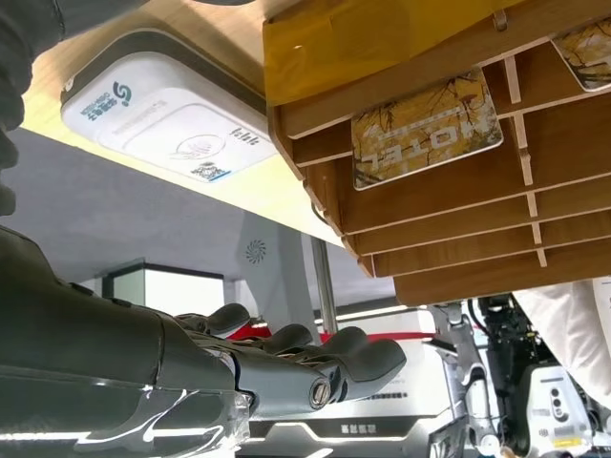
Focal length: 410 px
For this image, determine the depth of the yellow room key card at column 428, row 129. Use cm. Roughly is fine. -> The camera is 15 cm from the yellow room key card at column 428, row 129.
